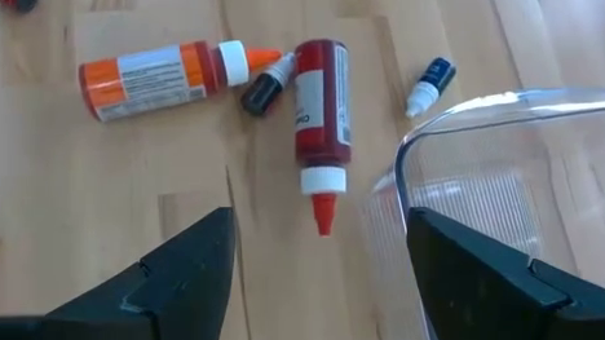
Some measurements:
- line length the red bottle at (319, 96) to the point at (34, 47): 0.181 m.
- further back: the point at (413, 140) or the red bottle at (319, 96): The red bottle at (319, 96).
- the point at (34, 47) camera range: 0.255 m.
- straight-line distance the point at (568, 56) to the point at (372, 180): 0.191 m.
- the point at (229, 197) depth: 0.254 m.
